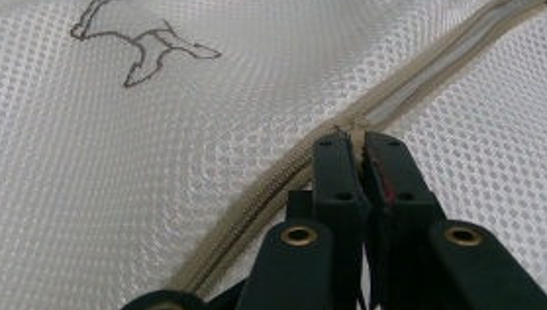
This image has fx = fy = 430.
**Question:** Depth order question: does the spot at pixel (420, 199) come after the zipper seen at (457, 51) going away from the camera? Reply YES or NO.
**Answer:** NO

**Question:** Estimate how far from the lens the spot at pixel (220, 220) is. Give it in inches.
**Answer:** 5.4 in or so.

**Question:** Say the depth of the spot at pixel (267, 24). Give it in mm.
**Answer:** The camera is 254 mm from the spot at pixel (267, 24).

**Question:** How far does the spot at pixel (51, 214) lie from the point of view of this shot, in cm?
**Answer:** Approximately 18.3 cm.

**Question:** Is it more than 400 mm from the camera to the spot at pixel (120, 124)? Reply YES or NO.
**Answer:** NO

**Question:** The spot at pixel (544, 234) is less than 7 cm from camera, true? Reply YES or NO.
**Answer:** NO

